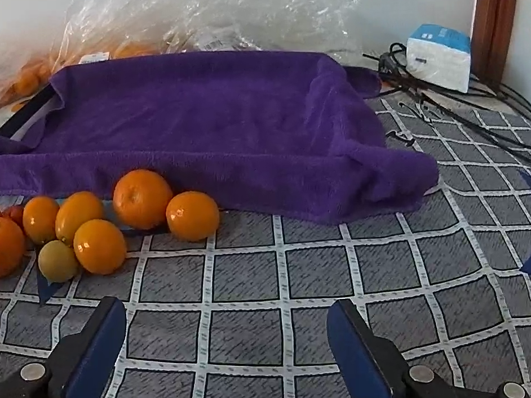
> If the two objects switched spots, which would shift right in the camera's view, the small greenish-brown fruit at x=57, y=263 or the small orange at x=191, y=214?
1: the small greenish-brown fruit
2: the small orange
1: the small greenish-brown fruit
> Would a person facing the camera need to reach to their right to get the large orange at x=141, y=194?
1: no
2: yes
2: yes
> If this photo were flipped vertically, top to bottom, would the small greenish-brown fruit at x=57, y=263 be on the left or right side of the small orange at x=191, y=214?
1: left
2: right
1: left
